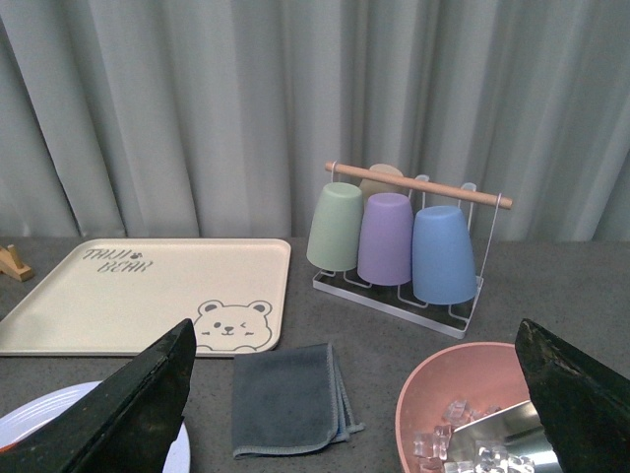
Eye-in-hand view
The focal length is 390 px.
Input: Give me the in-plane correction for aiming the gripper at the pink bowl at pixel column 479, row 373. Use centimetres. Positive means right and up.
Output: 15.2, -23.3
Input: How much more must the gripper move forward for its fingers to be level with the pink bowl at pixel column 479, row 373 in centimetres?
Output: 18.9
